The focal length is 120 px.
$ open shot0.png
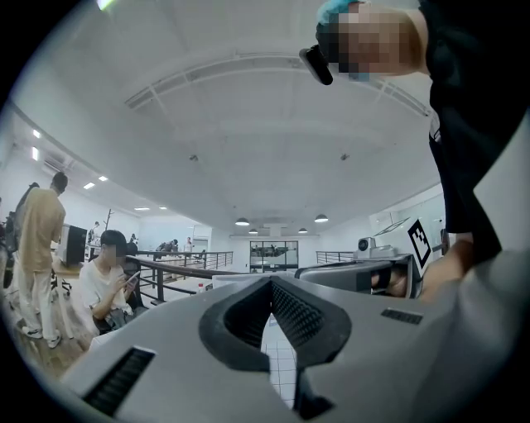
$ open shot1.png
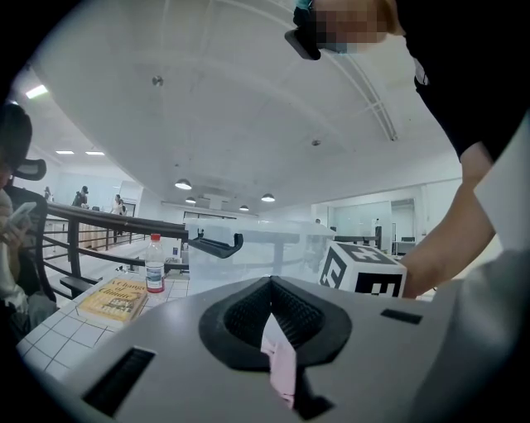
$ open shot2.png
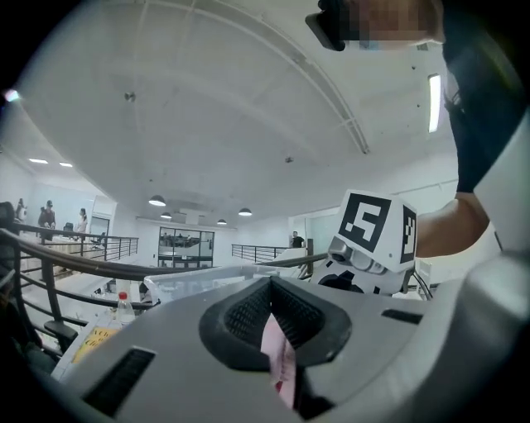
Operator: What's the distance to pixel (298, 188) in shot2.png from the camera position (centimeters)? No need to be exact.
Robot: 421
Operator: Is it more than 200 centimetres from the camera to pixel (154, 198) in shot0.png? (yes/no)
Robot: yes
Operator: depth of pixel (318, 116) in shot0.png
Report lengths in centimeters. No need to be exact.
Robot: 198
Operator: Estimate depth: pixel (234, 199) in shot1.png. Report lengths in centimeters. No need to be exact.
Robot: 739
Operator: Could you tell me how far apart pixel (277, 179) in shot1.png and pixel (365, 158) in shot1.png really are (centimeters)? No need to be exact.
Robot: 349
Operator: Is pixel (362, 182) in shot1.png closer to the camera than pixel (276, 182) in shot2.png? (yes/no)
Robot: yes
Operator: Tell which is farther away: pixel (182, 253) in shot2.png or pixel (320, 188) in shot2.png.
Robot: pixel (182, 253) in shot2.png
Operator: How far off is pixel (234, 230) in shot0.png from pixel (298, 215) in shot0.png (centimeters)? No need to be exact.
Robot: 403
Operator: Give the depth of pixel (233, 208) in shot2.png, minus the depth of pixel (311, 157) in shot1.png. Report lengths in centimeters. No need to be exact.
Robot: 305
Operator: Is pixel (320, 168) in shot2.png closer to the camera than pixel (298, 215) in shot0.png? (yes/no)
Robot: yes
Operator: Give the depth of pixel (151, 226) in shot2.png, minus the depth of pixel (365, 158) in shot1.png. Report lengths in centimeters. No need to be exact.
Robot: 276
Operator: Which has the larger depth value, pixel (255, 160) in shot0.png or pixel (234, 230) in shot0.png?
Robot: pixel (234, 230) in shot0.png
